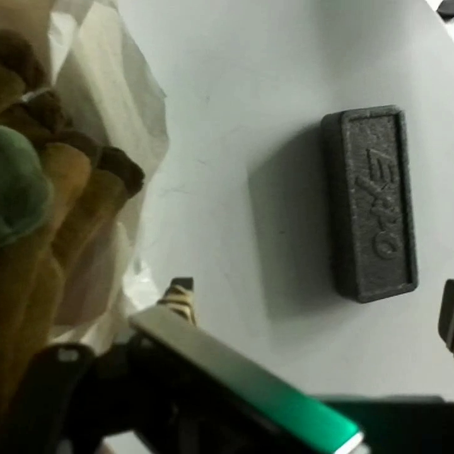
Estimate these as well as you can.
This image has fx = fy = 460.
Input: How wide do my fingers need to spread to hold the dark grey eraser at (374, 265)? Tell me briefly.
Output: 54 millimeters wide.
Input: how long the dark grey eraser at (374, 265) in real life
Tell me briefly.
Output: About 125 millimeters, I think.
